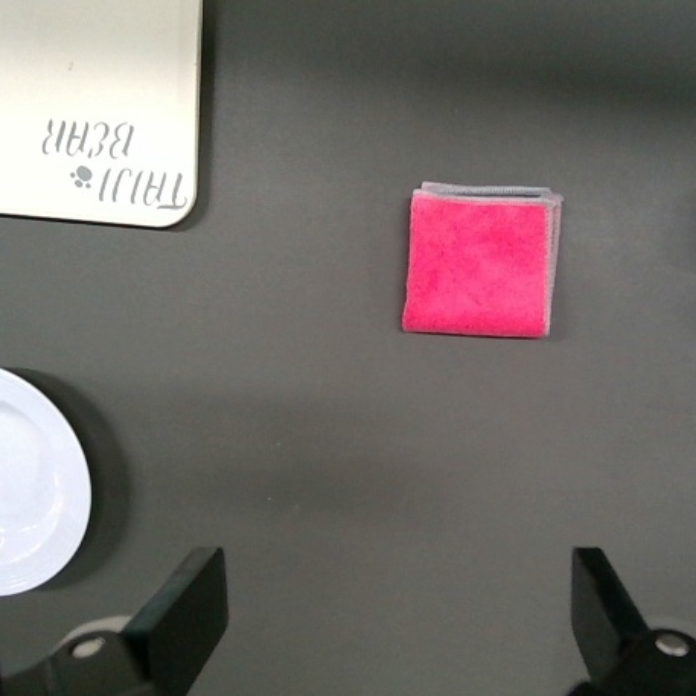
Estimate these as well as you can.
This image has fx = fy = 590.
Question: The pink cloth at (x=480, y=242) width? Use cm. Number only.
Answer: 11.7

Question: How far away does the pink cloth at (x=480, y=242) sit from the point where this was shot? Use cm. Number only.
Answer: 47.6

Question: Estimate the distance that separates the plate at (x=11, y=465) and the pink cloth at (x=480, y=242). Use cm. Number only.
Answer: 47.3

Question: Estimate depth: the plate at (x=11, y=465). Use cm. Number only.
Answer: 54.0

